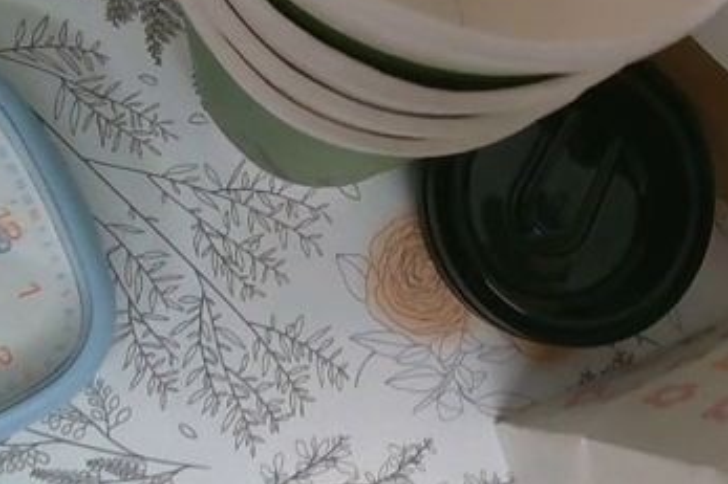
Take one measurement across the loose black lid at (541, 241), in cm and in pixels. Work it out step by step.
Real size ≈ 9.1 cm
Opposite edges: (447, 284), (713, 165)
Size in pixels = sqrt((713 - 447)^2 + (284 - 165)^2) = 291 px
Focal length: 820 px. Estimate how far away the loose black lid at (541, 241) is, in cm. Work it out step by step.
Depth = focal length * real size / size in pixels = 820 * 9.1 / 291 = 25.6 cm
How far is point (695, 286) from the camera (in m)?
0.292
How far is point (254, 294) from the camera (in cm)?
23.7
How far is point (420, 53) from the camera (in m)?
0.104
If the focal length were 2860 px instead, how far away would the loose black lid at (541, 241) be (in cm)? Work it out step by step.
Depth = focal length * real size / size in pixels = 2860 * 9.1 / 291 = 89.4 cm
